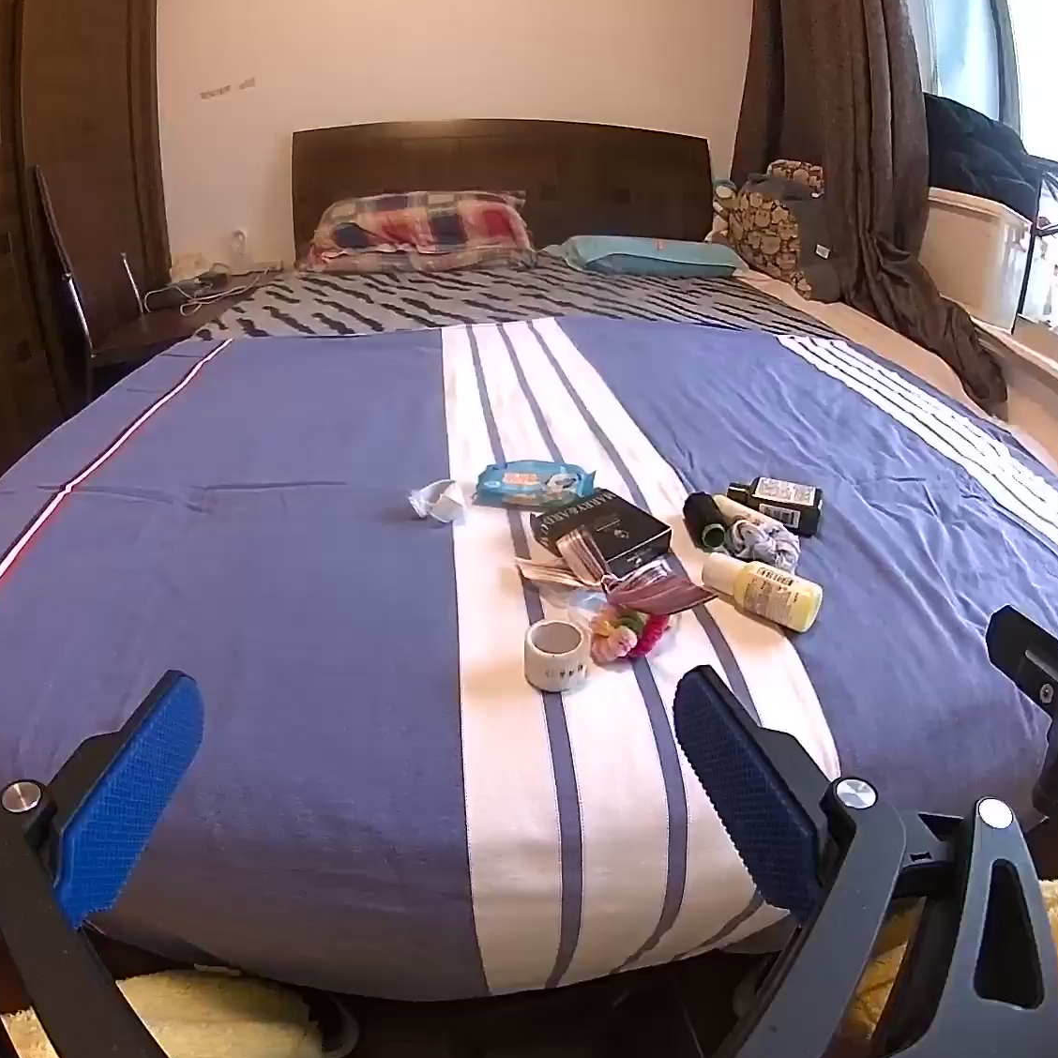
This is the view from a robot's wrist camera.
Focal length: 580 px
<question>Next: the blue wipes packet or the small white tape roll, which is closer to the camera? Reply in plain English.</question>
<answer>The small white tape roll, by the look of it.</answer>
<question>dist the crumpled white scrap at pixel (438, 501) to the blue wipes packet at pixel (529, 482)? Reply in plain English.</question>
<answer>It comes to 7.8 cm.</answer>
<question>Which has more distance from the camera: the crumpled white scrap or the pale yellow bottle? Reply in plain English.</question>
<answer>That would be the crumpled white scrap.</answer>
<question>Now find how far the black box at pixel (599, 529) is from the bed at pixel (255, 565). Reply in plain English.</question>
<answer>My estimate is 24.5 cm.</answer>
